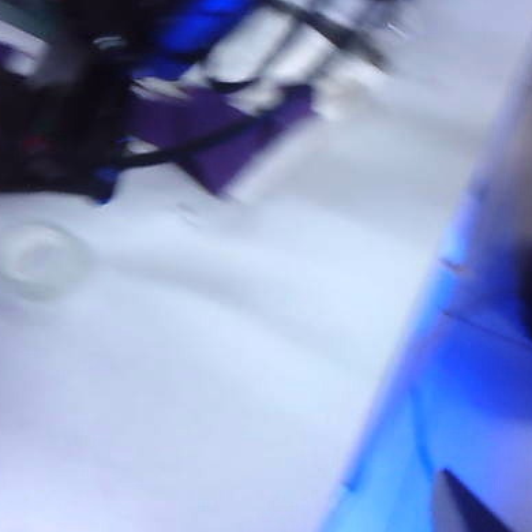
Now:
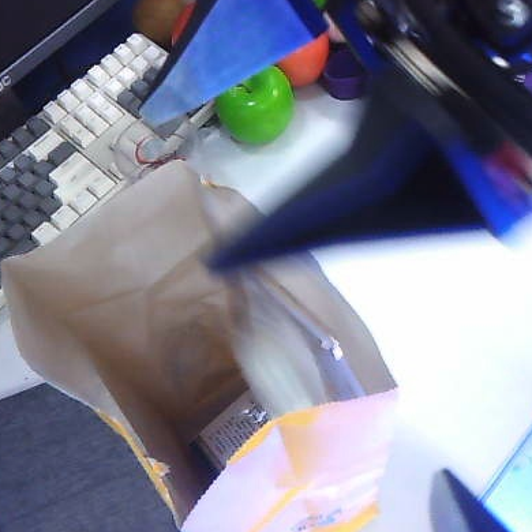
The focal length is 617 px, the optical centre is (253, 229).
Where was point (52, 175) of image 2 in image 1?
out of view
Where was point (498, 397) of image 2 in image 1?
out of view
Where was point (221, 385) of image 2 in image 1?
out of view
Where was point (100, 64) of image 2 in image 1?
out of view
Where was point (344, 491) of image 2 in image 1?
out of view
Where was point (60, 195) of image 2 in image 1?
out of view
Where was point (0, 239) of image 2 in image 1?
out of view
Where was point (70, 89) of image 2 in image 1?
out of view
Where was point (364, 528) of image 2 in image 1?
out of view
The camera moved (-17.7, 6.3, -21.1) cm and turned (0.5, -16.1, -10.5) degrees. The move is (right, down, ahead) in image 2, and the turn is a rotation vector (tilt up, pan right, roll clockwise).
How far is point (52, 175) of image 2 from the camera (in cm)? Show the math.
Match in image 1: out of view, so can't triangulate
Depth by eye ~ 62.9 cm
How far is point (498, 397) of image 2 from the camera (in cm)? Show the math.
Match in image 1: out of view, so can't triangulate
Depth by eye ~ 48.9 cm
